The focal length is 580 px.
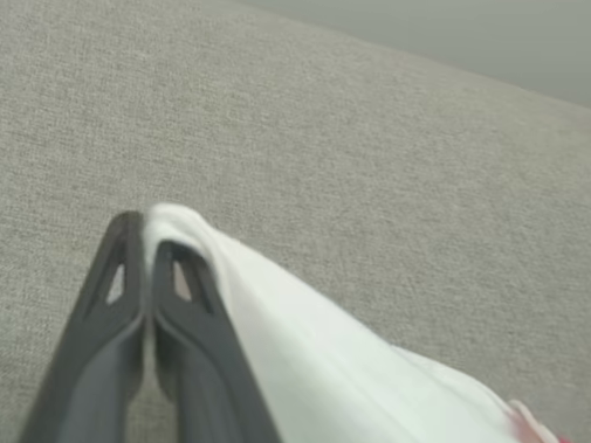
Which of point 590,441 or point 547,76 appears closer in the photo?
point 590,441

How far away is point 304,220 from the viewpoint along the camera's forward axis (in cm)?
22.8

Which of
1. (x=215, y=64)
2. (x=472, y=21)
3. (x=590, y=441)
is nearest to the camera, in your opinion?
(x=590, y=441)

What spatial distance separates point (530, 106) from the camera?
1.445ft

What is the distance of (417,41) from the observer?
0.67 metres

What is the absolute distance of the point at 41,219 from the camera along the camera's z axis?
0.17 meters

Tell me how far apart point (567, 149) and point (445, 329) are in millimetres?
214

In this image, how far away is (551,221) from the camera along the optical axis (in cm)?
31.0

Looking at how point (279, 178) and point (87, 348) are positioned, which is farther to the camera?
point (279, 178)

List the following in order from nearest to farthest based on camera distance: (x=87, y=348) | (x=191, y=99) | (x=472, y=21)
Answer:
(x=87, y=348)
(x=191, y=99)
(x=472, y=21)

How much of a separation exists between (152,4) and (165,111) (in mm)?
112

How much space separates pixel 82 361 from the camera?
2.67 inches

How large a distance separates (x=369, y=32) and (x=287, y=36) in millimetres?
327

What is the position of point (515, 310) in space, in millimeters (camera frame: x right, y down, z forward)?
(80, 33, 249)

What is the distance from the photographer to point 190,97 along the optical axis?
25.0cm

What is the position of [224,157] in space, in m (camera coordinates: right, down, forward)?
(-0.028, -0.026, 0.232)

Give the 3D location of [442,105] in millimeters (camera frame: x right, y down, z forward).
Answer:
(82, -67, 362)

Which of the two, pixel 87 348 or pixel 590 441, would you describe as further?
pixel 590 441

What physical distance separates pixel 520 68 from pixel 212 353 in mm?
720

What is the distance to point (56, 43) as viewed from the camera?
9.27 inches

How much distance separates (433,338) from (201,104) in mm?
129

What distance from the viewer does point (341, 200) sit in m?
0.25

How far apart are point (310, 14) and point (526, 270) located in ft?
1.44
